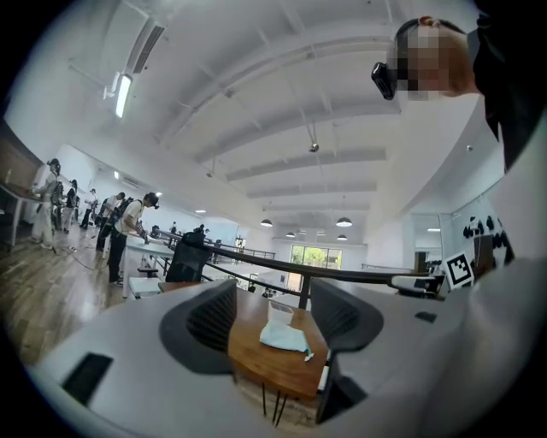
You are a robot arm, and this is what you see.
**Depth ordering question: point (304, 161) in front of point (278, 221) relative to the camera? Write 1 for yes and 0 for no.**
1

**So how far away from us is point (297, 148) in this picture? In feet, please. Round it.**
10 feet

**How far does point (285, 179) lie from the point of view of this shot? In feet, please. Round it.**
15 feet

